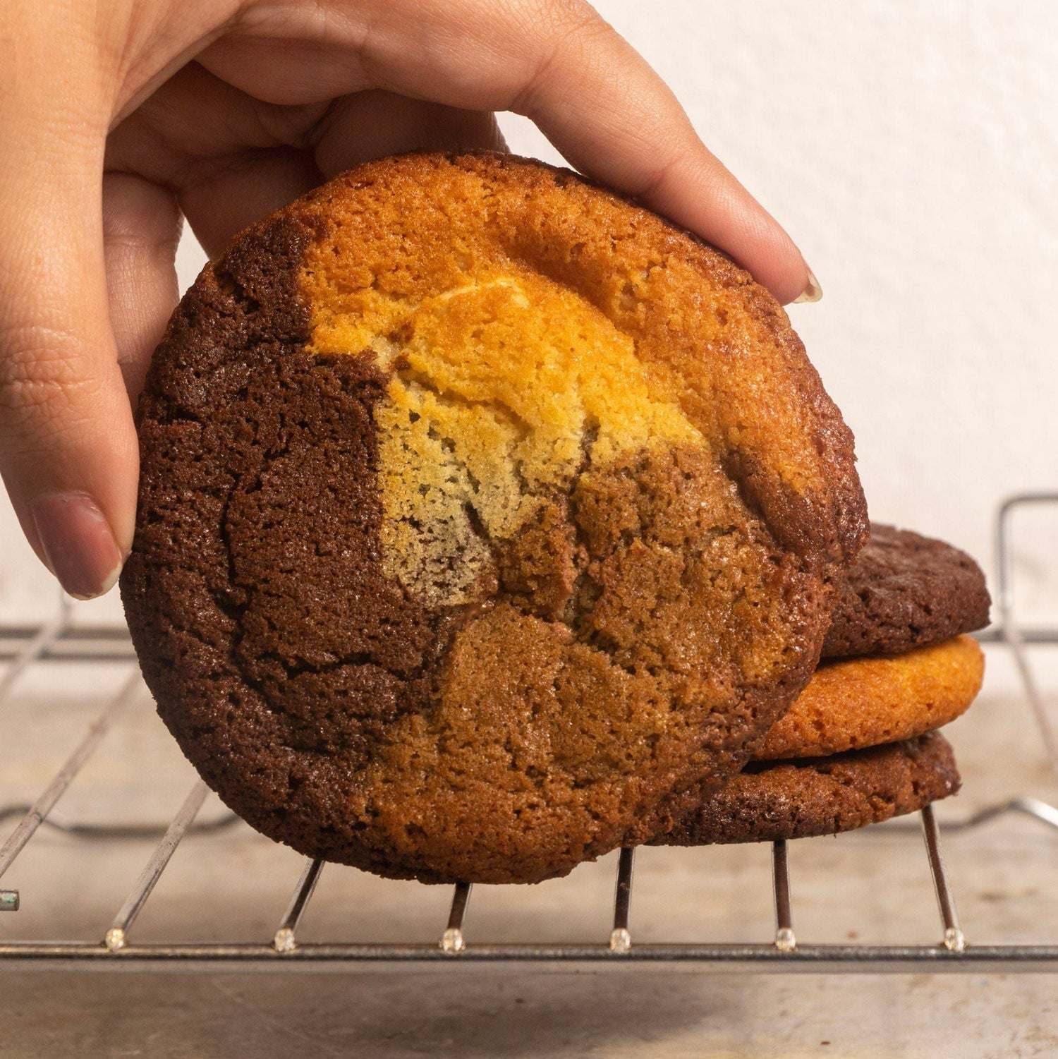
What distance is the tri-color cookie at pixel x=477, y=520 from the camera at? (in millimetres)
255
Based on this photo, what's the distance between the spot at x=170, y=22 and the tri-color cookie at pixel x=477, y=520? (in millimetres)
70
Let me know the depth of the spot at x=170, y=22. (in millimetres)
249
